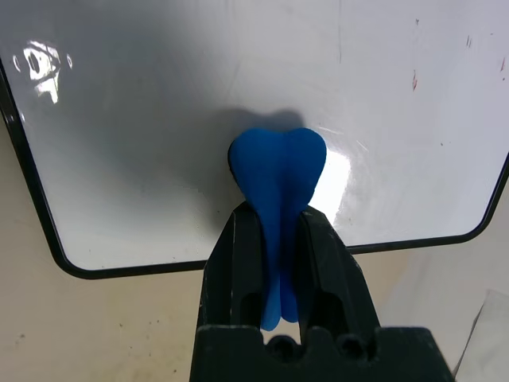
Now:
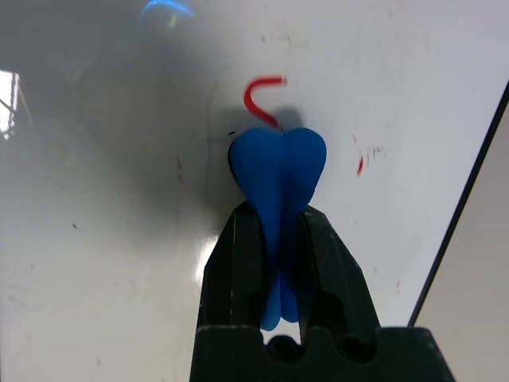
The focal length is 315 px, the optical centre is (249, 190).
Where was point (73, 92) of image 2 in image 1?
out of view
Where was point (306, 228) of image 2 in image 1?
on the gripper
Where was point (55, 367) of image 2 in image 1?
[86, 193]
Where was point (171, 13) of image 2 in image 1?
out of view
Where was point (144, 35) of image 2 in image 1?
out of view
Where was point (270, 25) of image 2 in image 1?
out of view
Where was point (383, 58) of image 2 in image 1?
out of view
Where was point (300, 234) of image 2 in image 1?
on the gripper
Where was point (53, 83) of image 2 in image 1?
out of view
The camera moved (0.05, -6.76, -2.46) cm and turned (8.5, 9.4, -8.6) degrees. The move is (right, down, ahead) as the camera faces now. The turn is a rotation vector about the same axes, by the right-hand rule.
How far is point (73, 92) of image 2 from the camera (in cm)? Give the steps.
Same point in image 1: out of view, so can't triangulate
Depth by eye: about 10.3 cm
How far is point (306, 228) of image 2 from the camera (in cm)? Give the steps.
Same point in image 1: it moves with the camera, so can't triangulate
Depth by eye: about 10.0 cm
